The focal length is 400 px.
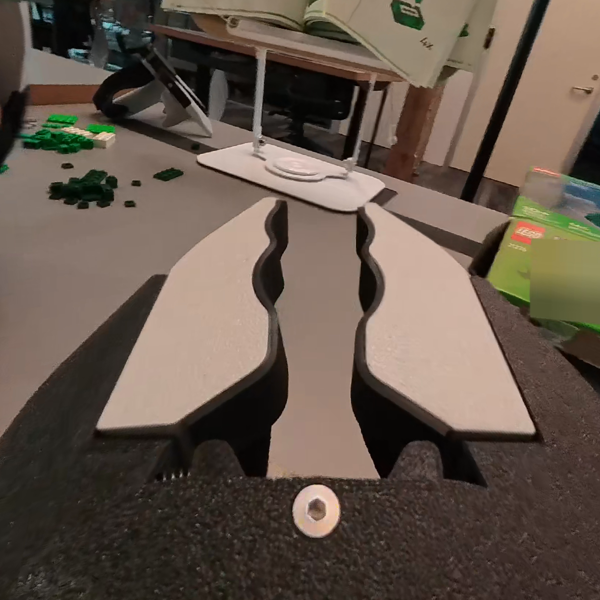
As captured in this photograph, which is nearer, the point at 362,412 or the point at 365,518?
the point at 365,518

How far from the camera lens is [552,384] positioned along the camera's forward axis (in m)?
0.071

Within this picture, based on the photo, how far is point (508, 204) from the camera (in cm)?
290.5

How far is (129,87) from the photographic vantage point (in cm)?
55.7

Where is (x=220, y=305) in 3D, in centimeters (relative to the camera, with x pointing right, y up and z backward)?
(-1.7, -0.1, -8.7)

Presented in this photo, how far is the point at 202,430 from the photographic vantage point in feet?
0.224

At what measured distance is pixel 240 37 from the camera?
0.426 metres

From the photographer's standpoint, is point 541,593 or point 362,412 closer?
point 541,593

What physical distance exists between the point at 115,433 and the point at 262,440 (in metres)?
0.138

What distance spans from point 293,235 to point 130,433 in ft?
1.051

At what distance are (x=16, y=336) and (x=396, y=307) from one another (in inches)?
8.64

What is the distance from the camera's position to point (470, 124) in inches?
130.24

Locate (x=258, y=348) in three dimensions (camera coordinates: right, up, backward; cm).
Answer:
(-0.8, -0.8, -7.8)

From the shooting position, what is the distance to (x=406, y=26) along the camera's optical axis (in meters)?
0.362

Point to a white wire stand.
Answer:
[293, 173]

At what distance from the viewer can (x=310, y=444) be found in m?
0.201

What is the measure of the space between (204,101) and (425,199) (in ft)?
7.417
